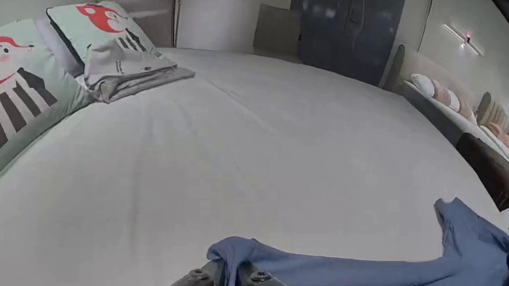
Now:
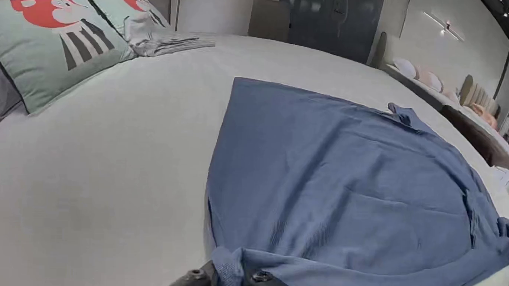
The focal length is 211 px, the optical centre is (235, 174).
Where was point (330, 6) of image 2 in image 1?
[345, 14]
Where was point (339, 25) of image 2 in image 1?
[354, 36]
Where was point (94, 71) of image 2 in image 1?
[33, 138]
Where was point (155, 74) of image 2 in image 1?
[89, 148]
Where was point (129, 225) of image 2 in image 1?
out of view
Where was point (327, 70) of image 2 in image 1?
[333, 113]
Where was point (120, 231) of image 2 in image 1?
out of view
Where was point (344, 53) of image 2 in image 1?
[358, 66]
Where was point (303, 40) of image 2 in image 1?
[314, 51]
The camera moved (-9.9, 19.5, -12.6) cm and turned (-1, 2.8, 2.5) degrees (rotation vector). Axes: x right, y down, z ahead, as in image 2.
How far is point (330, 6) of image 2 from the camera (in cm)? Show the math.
In image 1: (345, 14)
Lens distortion: too large to triangulate
Estimated depth ≈ 197.4 cm
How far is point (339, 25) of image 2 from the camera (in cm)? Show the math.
In image 1: (354, 36)
Lens distortion: too large to triangulate
Estimated depth ≈ 214.0 cm
